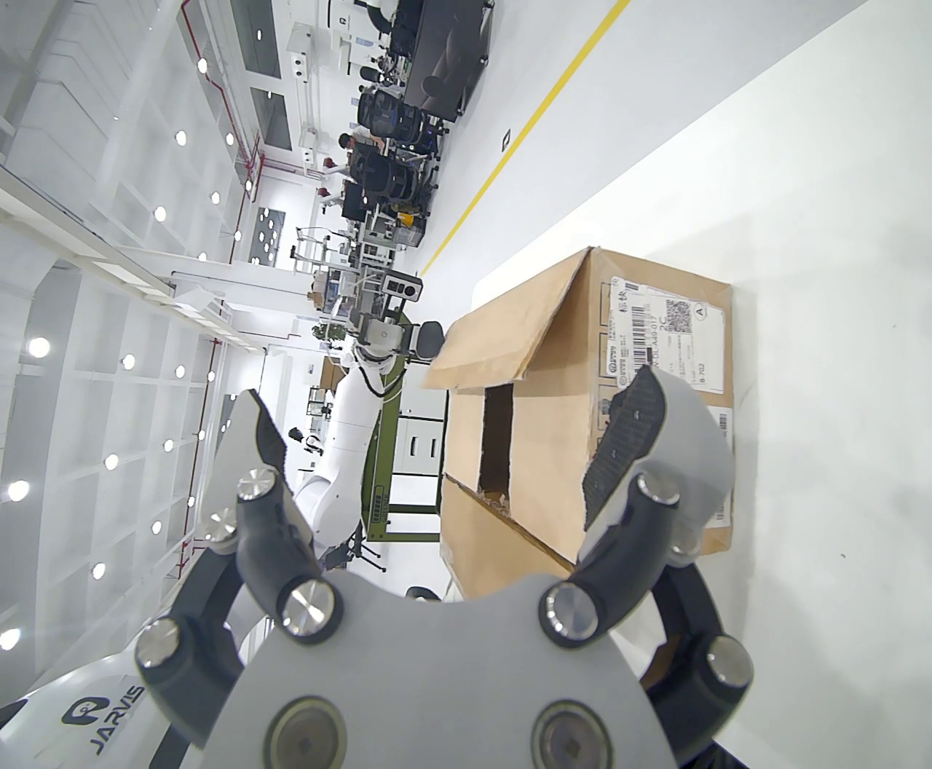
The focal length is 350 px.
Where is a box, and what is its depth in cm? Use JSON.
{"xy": [548, 409], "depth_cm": 28.5}
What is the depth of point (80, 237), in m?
3.536
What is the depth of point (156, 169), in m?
4.346
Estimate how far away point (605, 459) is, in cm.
9.0
